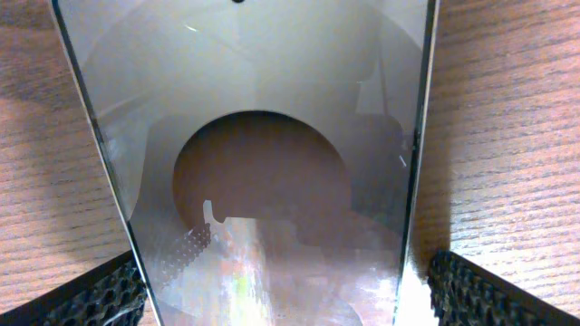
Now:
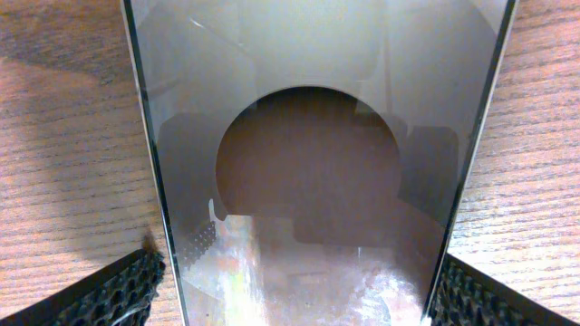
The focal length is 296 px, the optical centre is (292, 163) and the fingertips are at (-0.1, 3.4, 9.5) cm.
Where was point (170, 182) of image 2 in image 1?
[129, 201]
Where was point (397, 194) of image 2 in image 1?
[350, 206]
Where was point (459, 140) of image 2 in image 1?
[401, 154]
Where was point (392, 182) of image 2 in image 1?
[344, 194]
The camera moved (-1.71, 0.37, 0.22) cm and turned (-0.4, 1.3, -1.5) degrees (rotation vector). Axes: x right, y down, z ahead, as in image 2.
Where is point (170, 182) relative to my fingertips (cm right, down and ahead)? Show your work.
Same point in image 1: (129, 201)
Lens distortion: small
With the camera's turn undone = (129, 201) rotated by (0.4, -1.3, 1.5) degrees = (119, 195)
Disparity in x = 119 - 170 = -51 px
Pixels from centre = 119 - 292 = -173 px
Depth = (focal length * move right - pixels from centre * move ahead) / disparity = (296 * (-1.71) - (-173) * 0.22) / (-51) = (-506.16 - (-38.06)) / (-51) = -468.1 / (-51) = 9.2 cm
Right of the camera = (x - centre x) * depth / focal length = (170 - 292) * 9.2 / 296 = -3.8 cm
Down from the camera = (y - centre y) * depth / focal length = (182 - 163) * 9.2 / 296 = 0.6 cm
Offset = (right, down, depth) - fingertips = (-3.8, 0.6, 9.2) - (-0.1, 3.4, 9.5) = (-3.7, -2.8, -0.3) cm
Between the fingers? no
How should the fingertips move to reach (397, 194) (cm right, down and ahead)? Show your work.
Same point in image 1: (350, 206)
Lens distortion: small
With the camera's turn undone = (350, 206) rotated by (0.4, -1.3, 1.5) degrees = (342, 205)
Disparity in x = 342 - 397 = -55 px
Pixels from centre = 342 - 292 = 50 px
Depth = (focal length * move right - pixels from centre * move ahead) / disparity = (296 * (-1.71) - 50 * 0.22) / (-55) = (-506.16 - 11) / (-55) = -517.16 / (-55) = 9.4 cm
Right of the camera = (x - centre x) * depth / focal length = (397 - 292) * 9.4 / 296 = 3.3 cm
Down from the camera = (y - centre y) * depth / focal length = (194 - 163) * 9.4 / 296 = 1.0 cm
Offset = (right, down, depth) - fingertips = (3.3, 1.0, 9.4) - (-0.1, 3.4, 9.5) = (3.4, -2.4, -0.1) cm
Between the fingers? no
